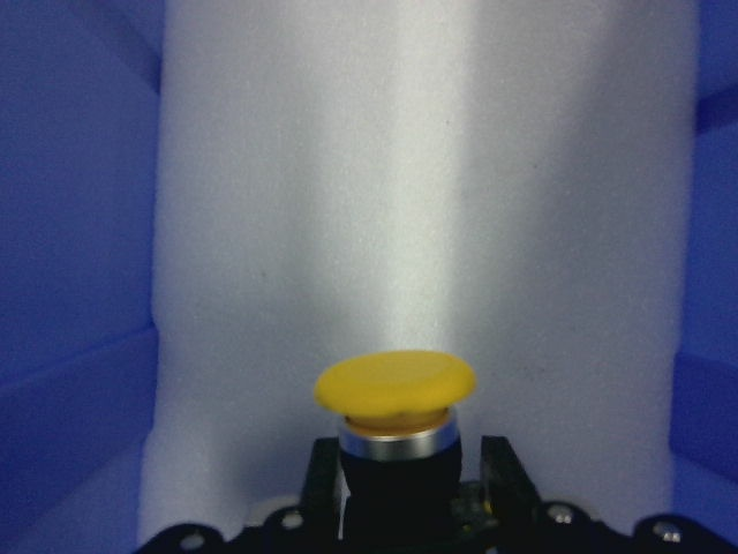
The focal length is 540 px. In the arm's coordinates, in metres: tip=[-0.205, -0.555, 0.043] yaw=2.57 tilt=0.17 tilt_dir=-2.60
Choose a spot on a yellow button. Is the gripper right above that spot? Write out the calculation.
Yellow button: pixel (406, 389)
Spot straight below the gripper: (410, 470)
Error right in the picture ≈ -0.003 m
Error up in the picture ≈ 0.027 m
Picture right, in the arm's axes = (cos(yaw), sin(yaw)) = (cos(2.57), sin(2.57)) = (-0.841, 0.541)
Picture up, in the arm's axes = (-sin(yaw), cos(yaw)) = (-0.541, -0.841)
Move = error right * picture right + error up * picture up = -0.003 * (-0.841, 0.541) + 0.027 * (-0.541, -0.841) = (-0.012, -0.024) m
New position = tip + move = (-0.205, -0.555) + (-0.012, -0.024) = (-0.217, -0.579) m
Distance to move = sqrt((-0.012)^2 + (-0.024)^2) = 0.027 m
Lined up (within 0.02 m)? 0.027 >= 0.02, so no
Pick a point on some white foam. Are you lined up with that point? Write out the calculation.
White foam: pixel (454, 178)
Spot straight below the gripper: (410, 470)
Error right in the picture ≈ 0.019 m
Error up in the picture ≈ 0.091 m
Picture right, in the arm's axes = (cos(yaw), sin(yaw)) = (cos(2.57), sin(2.57)) = (-0.841, 0.541)
Picture up, in the arm's axes = (-sin(yaw), cos(yaw)) = (-0.541, -0.841)
Move = error right * picture right + error up * picture up = 0.019 * (-0.841, 0.541) + 0.091 * (-0.541, -0.841) = (-0.065, -0.066) m
New position = tip + move = (-0.205, -0.555) + (-0.065, -0.066) = (-0.270, -0.621) m
Distance to move = sqrt((-0.065)^2 + (-0.066)^2) = 0.093 m
Lined up (within 0.02 m)? 0.093 >= 0.02, so no
